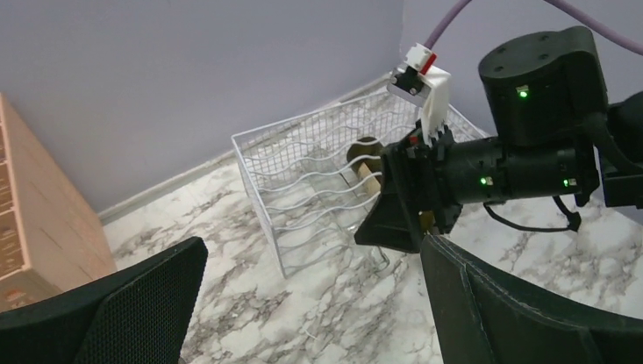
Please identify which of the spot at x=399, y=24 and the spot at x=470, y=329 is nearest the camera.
the spot at x=470, y=329
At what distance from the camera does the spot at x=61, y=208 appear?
51.0 centimeters
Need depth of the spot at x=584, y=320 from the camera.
6.6 centimeters
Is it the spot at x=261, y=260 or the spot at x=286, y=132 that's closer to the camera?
the spot at x=261, y=260
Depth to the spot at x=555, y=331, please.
6.1 centimeters
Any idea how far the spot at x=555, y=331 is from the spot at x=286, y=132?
81.7 centimeters
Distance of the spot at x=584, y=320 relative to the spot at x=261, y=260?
59.6 centimeters
